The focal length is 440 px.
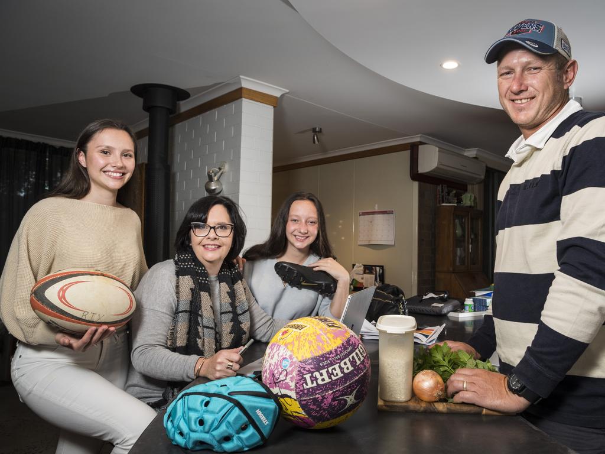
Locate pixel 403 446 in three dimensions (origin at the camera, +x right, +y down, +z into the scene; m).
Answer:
(0.19, 0.41, 0.83)

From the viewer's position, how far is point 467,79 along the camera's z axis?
3.42 m

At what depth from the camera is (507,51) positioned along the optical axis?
124 cm

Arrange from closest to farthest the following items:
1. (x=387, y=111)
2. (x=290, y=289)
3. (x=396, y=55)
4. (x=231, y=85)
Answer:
(x=290, y=289) → (x=396, y=55) → (x=231, y=85) → (x=387, y=111)

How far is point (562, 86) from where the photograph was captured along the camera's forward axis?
119 cm

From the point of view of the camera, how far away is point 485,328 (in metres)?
1.41

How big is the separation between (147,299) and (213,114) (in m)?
3.31

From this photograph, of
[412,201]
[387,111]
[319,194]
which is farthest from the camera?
[319,194]

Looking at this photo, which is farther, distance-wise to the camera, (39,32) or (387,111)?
(387,111)

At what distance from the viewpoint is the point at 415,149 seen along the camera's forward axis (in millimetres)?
6078

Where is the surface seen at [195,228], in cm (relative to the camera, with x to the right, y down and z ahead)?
(-42, 1, 174)

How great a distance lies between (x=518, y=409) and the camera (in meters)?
0.97

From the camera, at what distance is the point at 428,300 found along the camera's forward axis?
10.2 feet

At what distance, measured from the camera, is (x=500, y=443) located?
846 mm

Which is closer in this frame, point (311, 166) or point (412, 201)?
point (412, 201)

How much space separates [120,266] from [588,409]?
1.59 meters

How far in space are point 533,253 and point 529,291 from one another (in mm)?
98

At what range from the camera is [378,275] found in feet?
21.3

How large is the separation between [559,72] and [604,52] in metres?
2.20

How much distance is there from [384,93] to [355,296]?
318cm

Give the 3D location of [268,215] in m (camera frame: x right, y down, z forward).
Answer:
(-0.34, -0.11, 4.41)

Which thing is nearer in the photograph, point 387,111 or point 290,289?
point 290,289

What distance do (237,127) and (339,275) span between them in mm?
2500
